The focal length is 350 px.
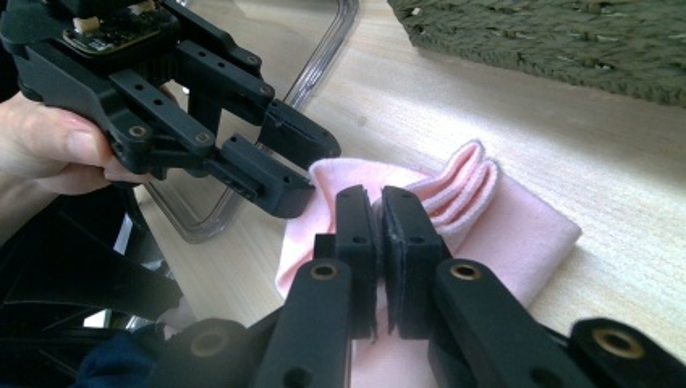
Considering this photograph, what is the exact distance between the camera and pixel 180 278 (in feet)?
0.763

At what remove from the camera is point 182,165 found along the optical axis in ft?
0.457

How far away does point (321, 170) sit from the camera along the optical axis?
14.2 centimetres

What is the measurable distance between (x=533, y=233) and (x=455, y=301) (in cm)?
4.9

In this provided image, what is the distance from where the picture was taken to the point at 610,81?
0.120 m

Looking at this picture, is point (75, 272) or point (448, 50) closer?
point (448, 50)

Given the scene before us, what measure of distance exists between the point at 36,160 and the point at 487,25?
0.208 meters

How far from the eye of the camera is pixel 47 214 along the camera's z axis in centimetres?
37.0

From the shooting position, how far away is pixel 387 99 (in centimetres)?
18.6

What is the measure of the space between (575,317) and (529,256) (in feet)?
0.114

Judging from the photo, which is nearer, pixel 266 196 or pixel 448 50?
pixel 266 196

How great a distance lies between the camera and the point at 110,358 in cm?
31.5

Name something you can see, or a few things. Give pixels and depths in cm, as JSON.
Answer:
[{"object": "sock", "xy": [500, 235], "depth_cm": 9.6}]

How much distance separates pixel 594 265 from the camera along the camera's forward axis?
0.112 metres

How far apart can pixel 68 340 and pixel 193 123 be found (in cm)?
154.3

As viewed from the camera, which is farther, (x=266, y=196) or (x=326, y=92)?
(x=326, y=92)

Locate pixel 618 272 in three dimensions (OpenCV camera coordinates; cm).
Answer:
(8.6, 2.4, 10.8)

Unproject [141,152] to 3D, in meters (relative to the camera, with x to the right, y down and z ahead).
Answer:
(-0.076, -0.016, 0.132)
